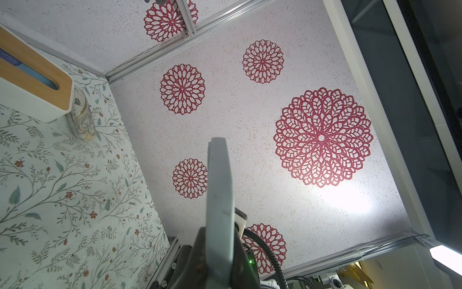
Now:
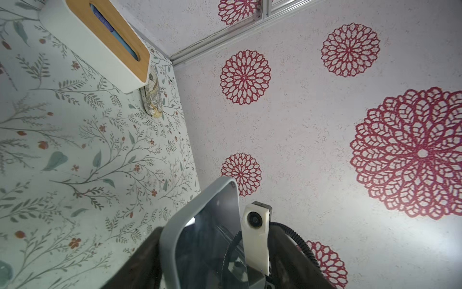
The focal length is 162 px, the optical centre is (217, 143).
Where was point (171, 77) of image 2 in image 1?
[107, 95]
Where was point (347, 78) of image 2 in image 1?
[264, 84]
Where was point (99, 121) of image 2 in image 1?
[14, 157]
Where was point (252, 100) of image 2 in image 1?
[192, 109]
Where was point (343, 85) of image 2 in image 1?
[262, 90]
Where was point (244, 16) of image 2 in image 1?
[173, 34]
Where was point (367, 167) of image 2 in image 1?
[287, 155]
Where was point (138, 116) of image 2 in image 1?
[67, 142]
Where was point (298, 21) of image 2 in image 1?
[221, 38]
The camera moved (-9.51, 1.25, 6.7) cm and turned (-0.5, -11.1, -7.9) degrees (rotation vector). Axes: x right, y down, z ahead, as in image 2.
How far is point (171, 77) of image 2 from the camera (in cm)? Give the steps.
In image 1: (107, 95)
Lens distortion: small
Without the rotation = (107, 95) rotated by (0.5, 11.1, 7.9) degrees = (154, 87)
Disparity in x = 154 - 171 = -17 px
Pixels from centre = 154 - 217 = -63 px
Depth = (focal length · move right - pixels from centre · move ahead) / disparity = (162 · (-9.51) - (-63) · 6.7) / (-17) = (-1540.62 - (-422.1)) / (-17) = -1118.52 / (-17) = 65.8 cm
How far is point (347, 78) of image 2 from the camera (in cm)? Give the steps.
In image 1: (264, 84)
Lens distortion: small
Without the rotation = (264, 84) rotated by (0.5, 11.1, 7.9) degrees = (309, 87)
Disparity in x = 309 - 347 = -38 px
Pixels from centre = 309 - 217 = 92 px
Depth = (focal length · move right - pixels from centre · move ahead) / disparity = (162 · (-9.51) - 92 · 6.7) / (-38) = (-1540.62 - 616.4) / (-38) = -2157.02 / (-38) = 56.8 cm
